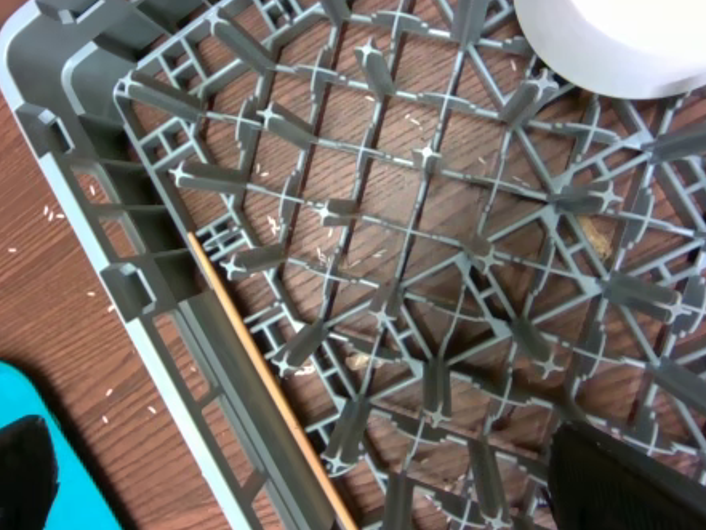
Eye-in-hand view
Which is farther away in this picture, the spot at (357, 170) or the spot at (687, 12)?
the spot at (357, 170)

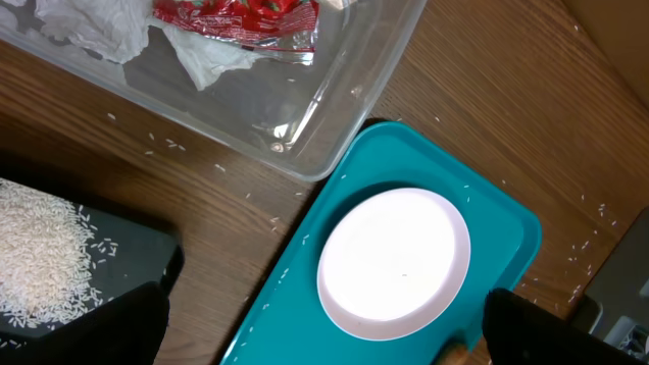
Which is farther away in this picture, the spot at (235, 17) or the spot at (166, 157)?
the spot at (166, 157)

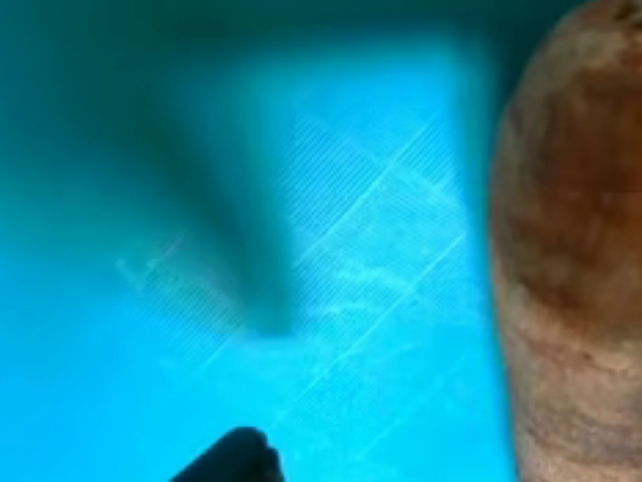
Which is farther away in this picture, the spot at (615, 177) or the spot at (447, 210)?
the spot at (447, 210)

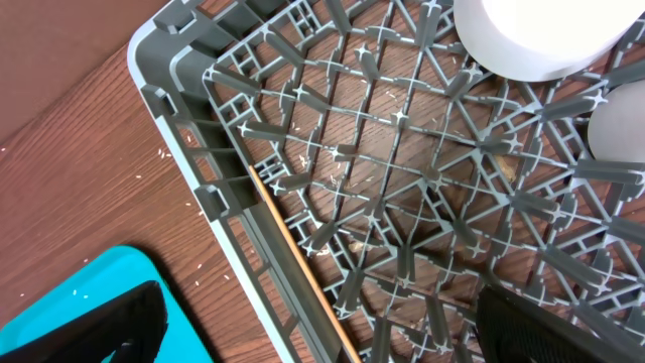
Which is farther away in this picture, the spot at (125, 21) or the spot at (627, 289)?
the spot at (125, 21)

